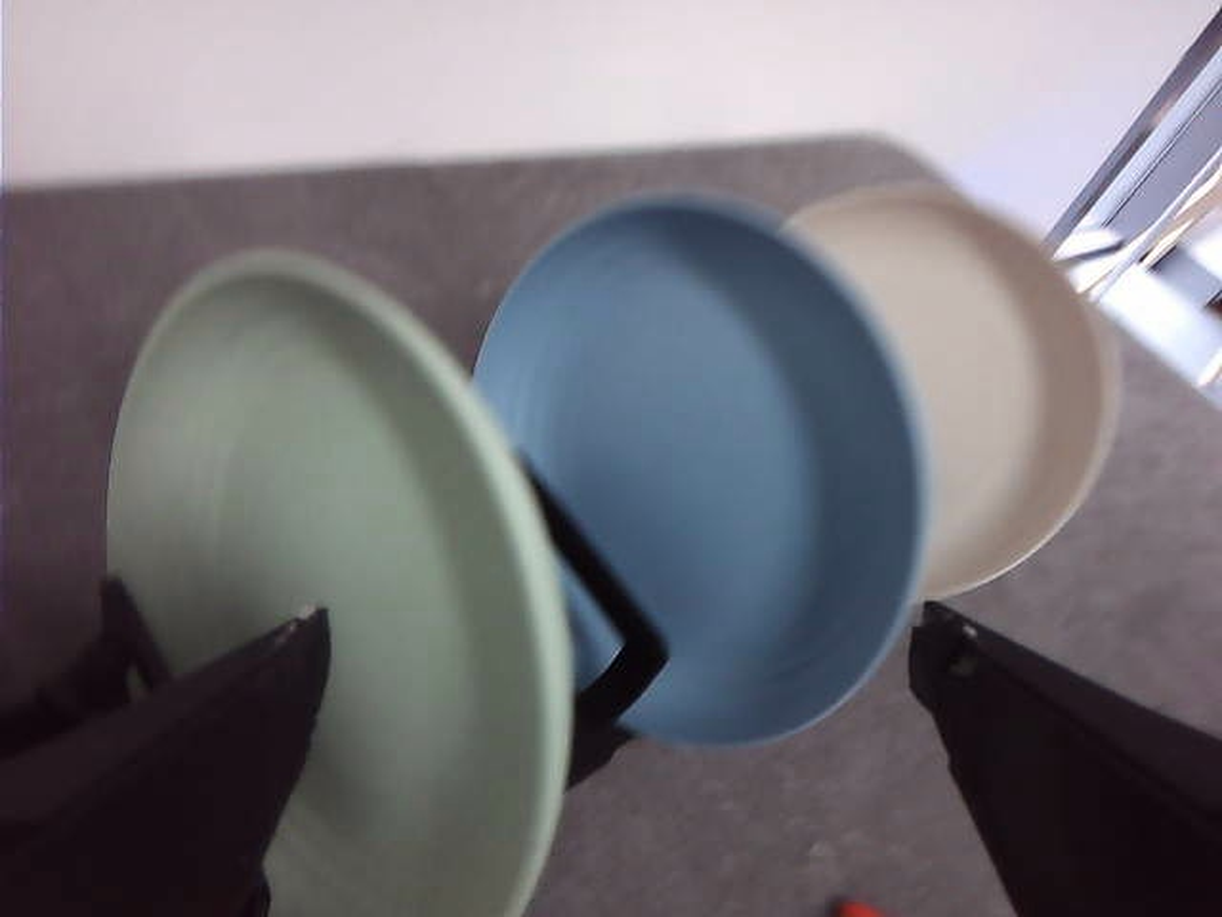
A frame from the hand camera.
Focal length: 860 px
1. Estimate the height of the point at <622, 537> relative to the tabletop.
7 cm
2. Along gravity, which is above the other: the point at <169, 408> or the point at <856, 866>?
the point at <169, 408>
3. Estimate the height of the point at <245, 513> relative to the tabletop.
11 cm
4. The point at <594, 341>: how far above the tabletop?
11 cm
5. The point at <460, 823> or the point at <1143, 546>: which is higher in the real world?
the point at <460, 823>
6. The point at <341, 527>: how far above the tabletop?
13 cm
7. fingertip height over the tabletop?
22 cm
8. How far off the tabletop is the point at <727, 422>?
13 cm
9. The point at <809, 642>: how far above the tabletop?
11 cm
